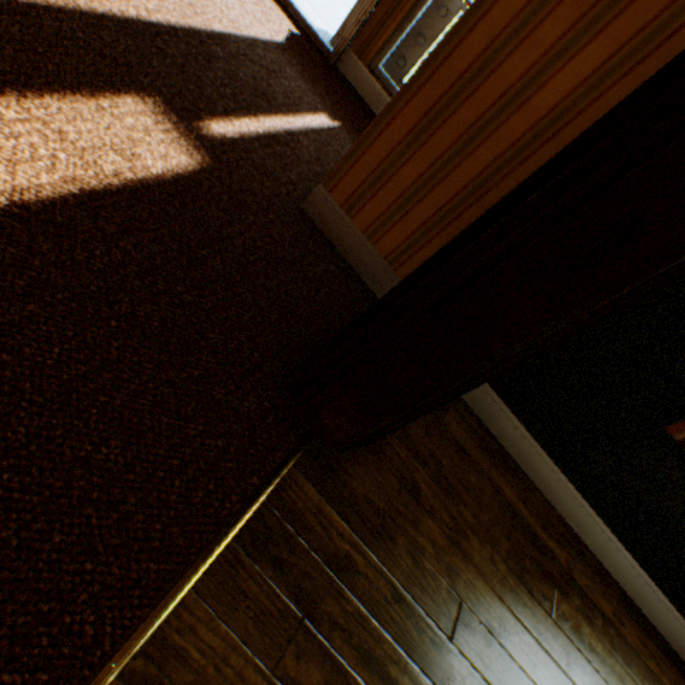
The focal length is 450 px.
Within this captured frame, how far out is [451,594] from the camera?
1653mm

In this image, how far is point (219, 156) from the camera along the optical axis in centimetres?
207

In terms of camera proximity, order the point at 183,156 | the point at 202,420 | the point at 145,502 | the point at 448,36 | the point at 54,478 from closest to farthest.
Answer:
the point at 54,478, the point at 145,502, the point at 202,420, the point at 448,36, the point at 183,156

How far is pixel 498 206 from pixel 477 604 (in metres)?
1.46

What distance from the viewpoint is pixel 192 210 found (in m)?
1.80

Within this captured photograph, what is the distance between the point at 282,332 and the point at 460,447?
1.01 metres

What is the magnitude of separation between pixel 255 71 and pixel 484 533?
9.06ft

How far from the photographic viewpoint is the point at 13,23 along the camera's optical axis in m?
1.70

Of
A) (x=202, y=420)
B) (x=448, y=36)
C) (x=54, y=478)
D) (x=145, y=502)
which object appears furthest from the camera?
(x=448, y=36)

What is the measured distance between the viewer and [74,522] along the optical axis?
108 cm

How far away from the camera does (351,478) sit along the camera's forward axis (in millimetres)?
1631

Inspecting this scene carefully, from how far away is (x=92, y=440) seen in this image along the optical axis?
1.18m

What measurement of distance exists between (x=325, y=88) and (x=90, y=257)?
243 centimetres

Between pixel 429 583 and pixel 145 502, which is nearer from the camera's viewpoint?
pixel 145 502

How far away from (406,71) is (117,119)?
2443 mm

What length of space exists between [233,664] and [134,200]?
4.81ft

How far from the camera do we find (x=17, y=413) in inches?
43.9

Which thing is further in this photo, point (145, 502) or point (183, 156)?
point (183, 156)

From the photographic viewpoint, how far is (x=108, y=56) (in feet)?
6.36

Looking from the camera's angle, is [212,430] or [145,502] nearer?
[145,502]

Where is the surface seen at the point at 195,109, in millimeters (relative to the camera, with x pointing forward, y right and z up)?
(2127, -678, 1078)

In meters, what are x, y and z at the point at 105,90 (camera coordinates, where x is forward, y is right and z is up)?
(1.83, -0.93, 1.00)

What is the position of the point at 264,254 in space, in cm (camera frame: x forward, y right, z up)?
(193, -33, 37)
